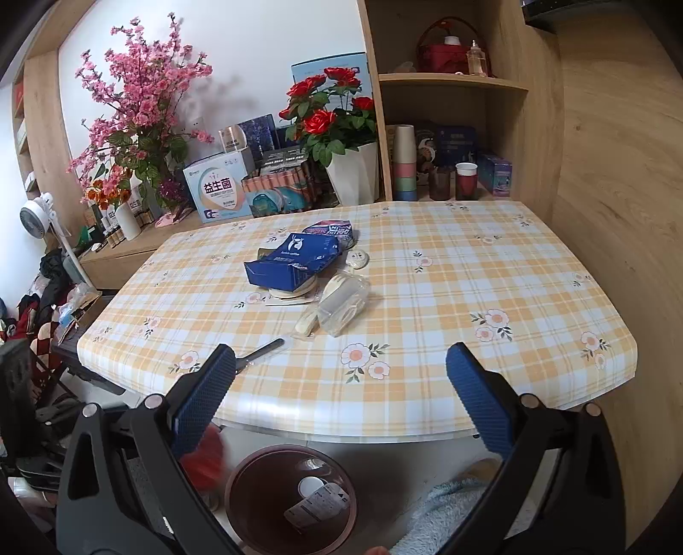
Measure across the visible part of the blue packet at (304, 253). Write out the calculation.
Real size ≈ 17.1 cm
Endpoints: (256, 284), (333, 236)
Apparent size = √((333 − 256)² + (284 − 236)²) = 91 px
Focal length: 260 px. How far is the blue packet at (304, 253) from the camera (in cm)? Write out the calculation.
Distance = focal length × real size ÷ apparent size = 260 × 17.1 ÷ 91 = 48.9 cm
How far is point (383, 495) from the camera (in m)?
0.508
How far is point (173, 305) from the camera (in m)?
0.483
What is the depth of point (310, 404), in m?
0.286
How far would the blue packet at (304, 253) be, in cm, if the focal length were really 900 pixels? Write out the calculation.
Distance = focal length × real size ÷ apparent size = 900 × 17.1 ÷ 91 = 169.1 cm
